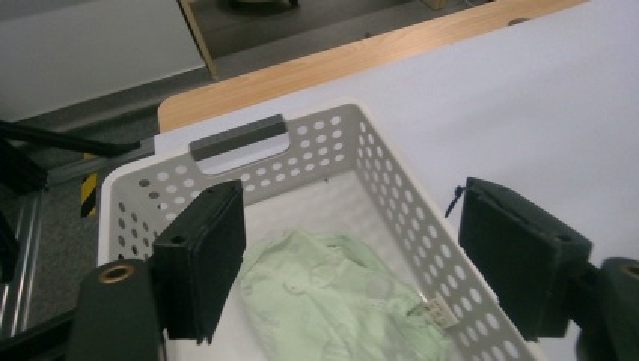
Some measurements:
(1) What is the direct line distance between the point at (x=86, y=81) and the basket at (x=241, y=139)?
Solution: About 132.6 centimeters
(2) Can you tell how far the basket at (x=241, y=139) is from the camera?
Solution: About 26.0 centimeters
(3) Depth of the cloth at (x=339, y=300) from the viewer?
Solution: About 24.0 centimeters
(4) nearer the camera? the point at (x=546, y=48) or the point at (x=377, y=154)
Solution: The point at (x=377, y=154)
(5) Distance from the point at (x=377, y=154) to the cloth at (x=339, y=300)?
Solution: About 11.5 centimeters
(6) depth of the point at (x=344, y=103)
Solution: About 26.9 centimeters
